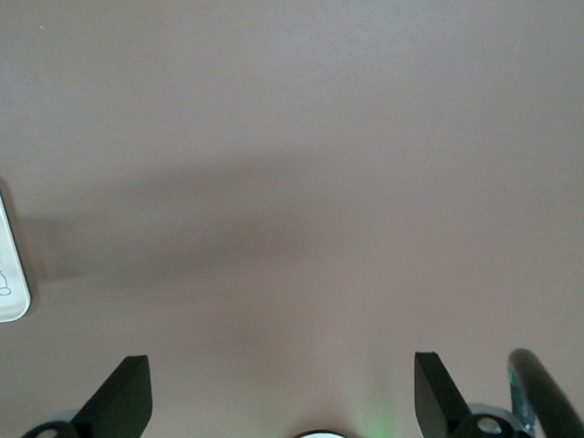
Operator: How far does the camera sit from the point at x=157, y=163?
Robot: About 0.613 m from the camera.
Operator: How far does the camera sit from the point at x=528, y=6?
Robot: About 0.547 m from the camera.
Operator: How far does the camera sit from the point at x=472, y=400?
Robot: About 0.716 m from the camera.
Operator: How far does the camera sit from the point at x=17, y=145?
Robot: About 0.607 m from the camera.
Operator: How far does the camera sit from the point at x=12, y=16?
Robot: About 0.563 m from the camera.
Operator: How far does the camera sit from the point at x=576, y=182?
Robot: About 0.612 m from the camera.
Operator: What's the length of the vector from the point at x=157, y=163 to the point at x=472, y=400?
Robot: I get 0.605 m.
